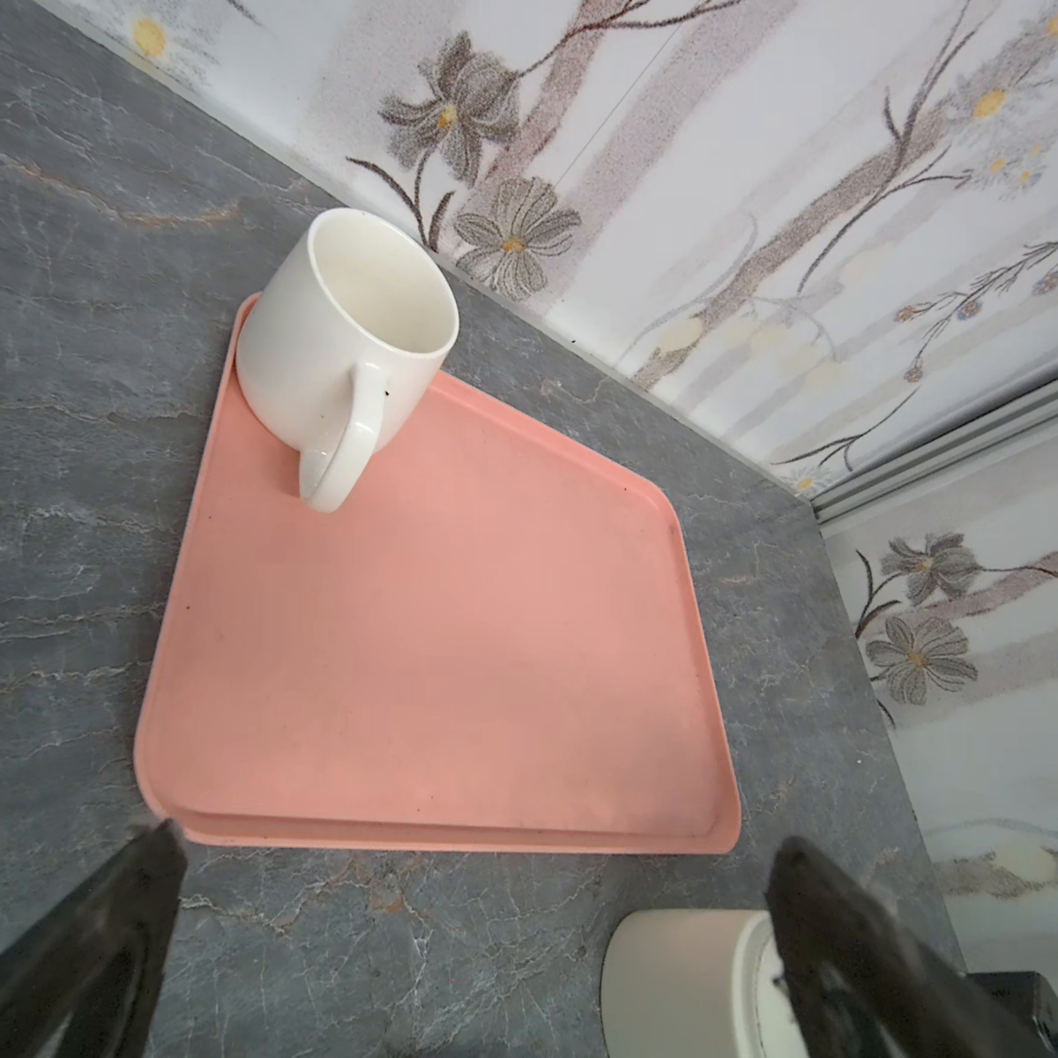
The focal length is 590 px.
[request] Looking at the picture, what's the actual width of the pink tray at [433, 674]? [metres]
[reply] roughly 0.268 metres
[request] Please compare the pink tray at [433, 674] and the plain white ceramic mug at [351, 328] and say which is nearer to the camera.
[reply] That's the plain white ceramic mug.
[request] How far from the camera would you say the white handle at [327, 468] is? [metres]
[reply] It's about 0.263 metres away.
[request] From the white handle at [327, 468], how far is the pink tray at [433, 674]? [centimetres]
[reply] Around 11.6 centimetres.
